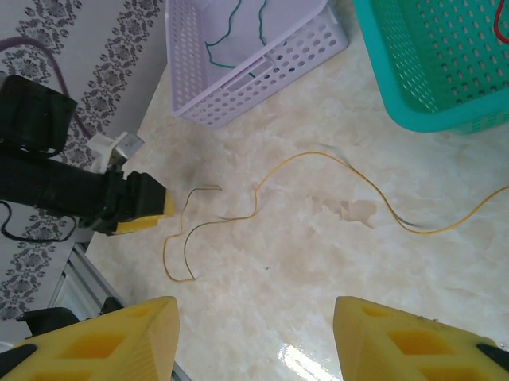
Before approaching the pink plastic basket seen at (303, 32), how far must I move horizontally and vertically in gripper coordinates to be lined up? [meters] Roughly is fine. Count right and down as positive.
(0.06, -0.08)
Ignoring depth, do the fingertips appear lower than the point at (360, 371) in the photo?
no
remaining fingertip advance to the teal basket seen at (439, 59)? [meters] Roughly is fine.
0.27
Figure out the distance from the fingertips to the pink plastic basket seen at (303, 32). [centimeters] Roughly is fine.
34
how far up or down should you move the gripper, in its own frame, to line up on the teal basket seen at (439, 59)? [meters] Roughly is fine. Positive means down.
-0.06
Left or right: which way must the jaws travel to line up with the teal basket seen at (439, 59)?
right
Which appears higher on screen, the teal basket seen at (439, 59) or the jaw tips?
the teal basket seen at (439, 59)
